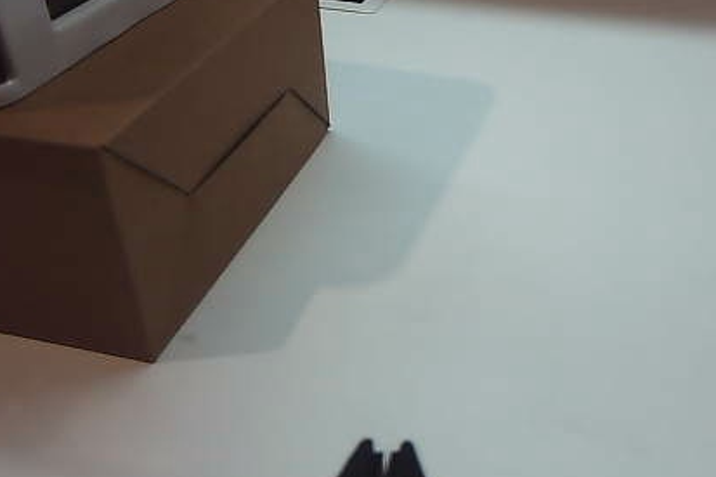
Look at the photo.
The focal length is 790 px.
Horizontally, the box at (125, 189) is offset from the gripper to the left.
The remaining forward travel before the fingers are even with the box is 147 mm.
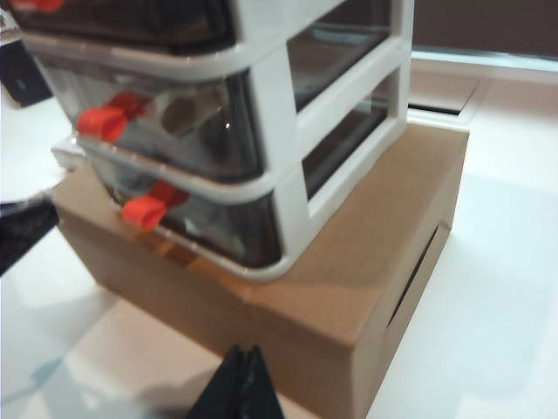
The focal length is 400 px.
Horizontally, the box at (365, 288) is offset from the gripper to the right.
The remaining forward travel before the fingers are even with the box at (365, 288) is 70 mm.
